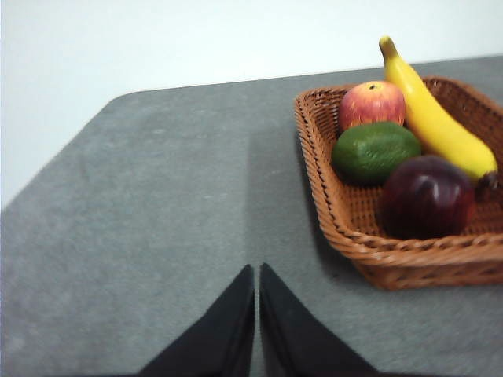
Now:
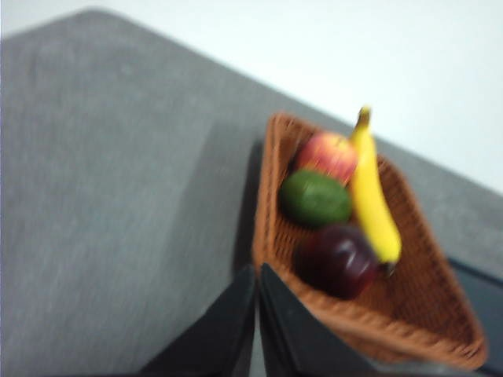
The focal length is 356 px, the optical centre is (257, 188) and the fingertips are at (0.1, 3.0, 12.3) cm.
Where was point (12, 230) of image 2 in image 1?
[107, 305]
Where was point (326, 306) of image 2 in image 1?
[427, 247]
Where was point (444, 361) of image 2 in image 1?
out of view
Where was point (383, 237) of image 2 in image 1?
[467, 152]
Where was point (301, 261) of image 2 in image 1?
[384, 217]
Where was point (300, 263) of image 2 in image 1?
[385, 221]
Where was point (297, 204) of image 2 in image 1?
[356, 164]
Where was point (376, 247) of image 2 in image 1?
[465, 166]
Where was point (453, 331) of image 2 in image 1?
out of view
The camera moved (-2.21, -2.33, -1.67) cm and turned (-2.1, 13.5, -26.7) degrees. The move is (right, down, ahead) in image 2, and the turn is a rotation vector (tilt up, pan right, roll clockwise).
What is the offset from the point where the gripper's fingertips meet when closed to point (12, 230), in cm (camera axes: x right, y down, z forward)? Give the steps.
Same point in image 1: (107, 305)
Lens distortion: small
With the camera's turn undone = (107, 305) rotated by (2.1, -13.5, 26.7) degrees = (-42, 196)
Shift in x = -42 - 12 = -54 px
Pixels from centre = -42 - 257 = -299 px
Depth = (focal length * move right - pixels from centre * move ahead) / shift = (356 * (-2.21) - (-299) * (-1.67)) / (-54) = (-786.76 - 499.33) / (-54) = -1286.09 / (-54) = 23.8 cm
Right of the camera = (x - centre x) * depth / focal length = (12 - 257) * 23.8 / 356 = -16.4 cm
Down from the camera = (y - centre y) * depth / focal length = (230 - 188) * 23.8 / 356 = 2.8 cm
Offset = (right, down, depth) - fingertips = (-16.4, 2.8, 23.8) - (0.1, 3.0, 12.3) = (-16.5, -0.2, 11.5) cm
Would the fingertips close on that exact spot? no
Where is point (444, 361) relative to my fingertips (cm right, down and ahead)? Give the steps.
Same point in image 1: out of view, so can't triangulate
Depth: about 24.5 cm
Right of the camera = (x - centre x) * depth / focal length = (444 - 257) * 24.5 / 356 = 12.9 cm
Down from the camera = (y - centre y) * depth / focal length = (361 - 188) * 24.5 / 356 = 11.9 cm
Offset = (right, down, depth) - fingertips = (12.9, 11.9, 24.5) - (0.1, 3.0, 12.3) = (12.8, 8.9, 12.2) cm
Would the fingertips close on that exact spot? no
